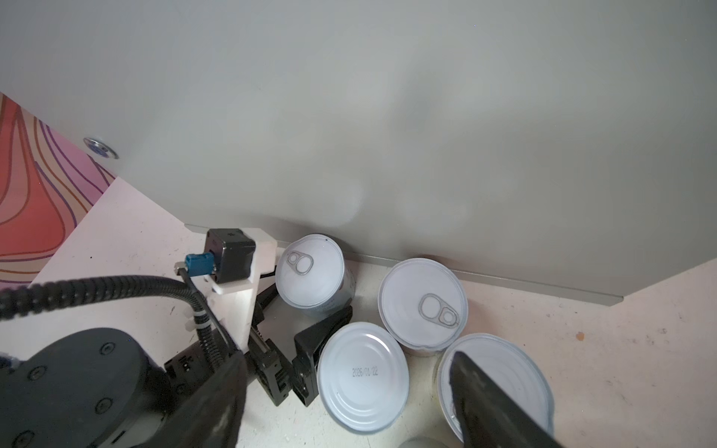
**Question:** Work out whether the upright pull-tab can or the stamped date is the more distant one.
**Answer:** the upright pull-tab can

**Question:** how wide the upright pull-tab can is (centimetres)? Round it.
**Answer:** Around 7 cm across.

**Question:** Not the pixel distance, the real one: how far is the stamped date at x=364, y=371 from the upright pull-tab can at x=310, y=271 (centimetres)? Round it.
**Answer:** I get 10 cm.

